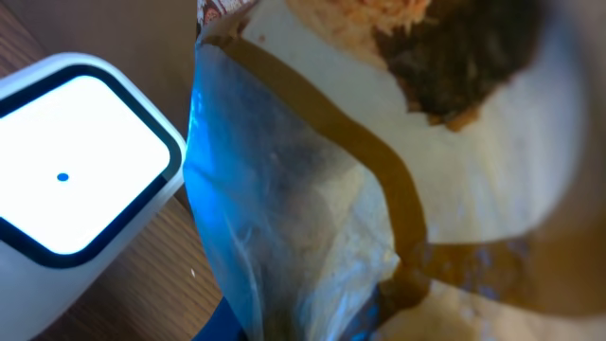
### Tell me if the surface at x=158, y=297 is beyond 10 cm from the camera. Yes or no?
Yes

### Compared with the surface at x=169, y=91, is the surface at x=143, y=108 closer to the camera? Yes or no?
Yes

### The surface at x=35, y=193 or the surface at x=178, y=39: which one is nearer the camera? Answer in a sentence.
In the depth comparison of the surface at x=35, y=193 and the surface at x=178, y=39, the closer one is the surface at x=35, y=193.

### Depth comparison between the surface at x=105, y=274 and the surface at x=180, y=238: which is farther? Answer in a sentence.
Comparing how far the surface at x=105, y=274 and the surface at x=180, y=238 are from the camera, the farther is the surface at x=180, y=238.

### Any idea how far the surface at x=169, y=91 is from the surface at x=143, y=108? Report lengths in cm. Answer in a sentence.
The distance of the surface at x=169, y=91 from the surface at x=143, y=108 is about 8.2 cm.

